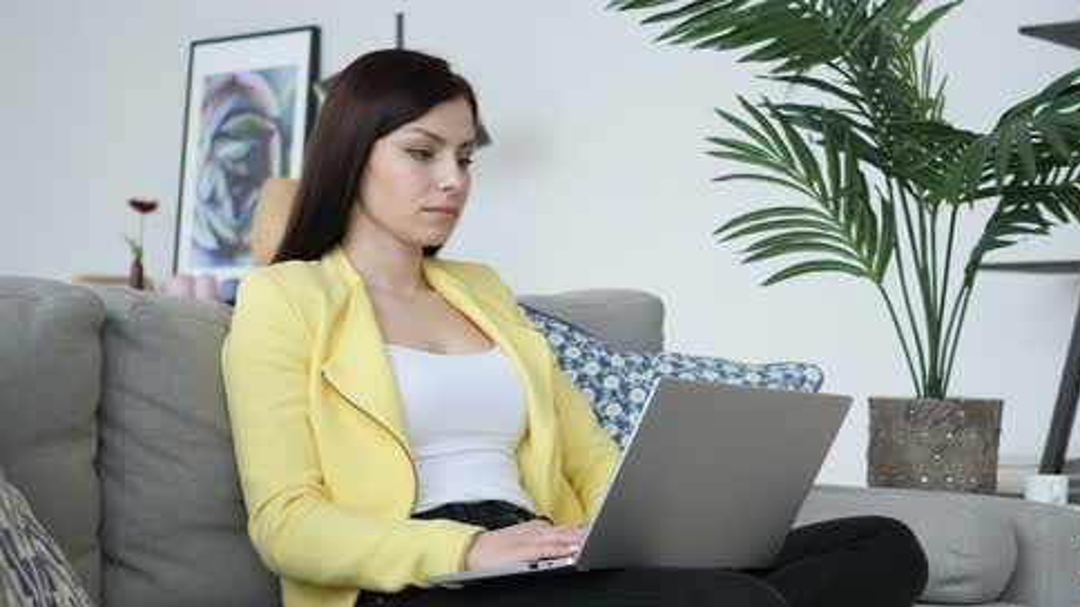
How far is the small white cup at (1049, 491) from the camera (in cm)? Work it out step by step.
Edge pixels: (1024, 489), (1068, 489)
Real size ≈ 7.6 cm
Size in the image = 1068 - 1024 = 44 px
Focal length ≈ 1850 px
Depth = focal length * real size / size in the image = 1850 * 7.6 / 44 = 319.5 cm
